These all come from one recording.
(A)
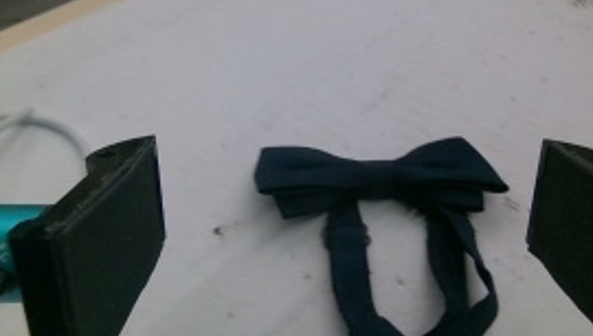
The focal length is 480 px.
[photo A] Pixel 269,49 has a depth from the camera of 0.34 metres.
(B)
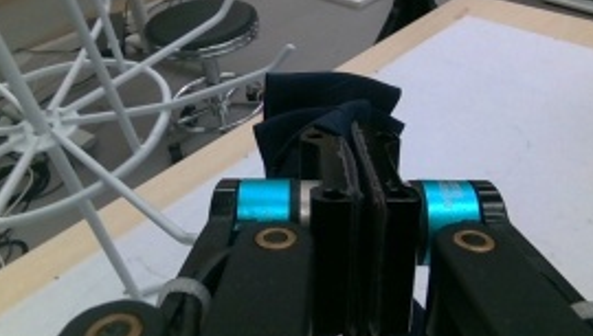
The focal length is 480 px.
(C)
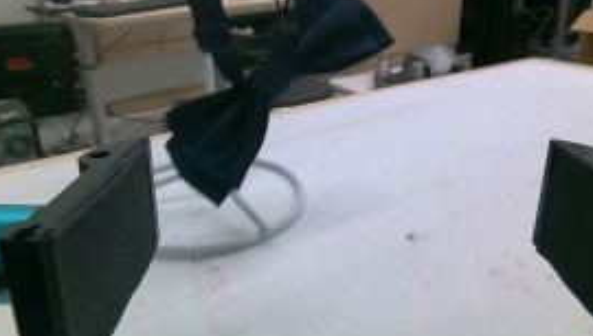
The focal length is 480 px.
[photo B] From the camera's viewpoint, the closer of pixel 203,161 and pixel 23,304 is pixel 23,304.
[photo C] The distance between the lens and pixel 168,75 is 1.91 metres.
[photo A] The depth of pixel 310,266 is 0.22 metres.
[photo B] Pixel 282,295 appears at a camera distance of 0.06 metres.
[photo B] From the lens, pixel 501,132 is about 0.46 metres away.
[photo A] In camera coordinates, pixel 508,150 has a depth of 0.26 metres.
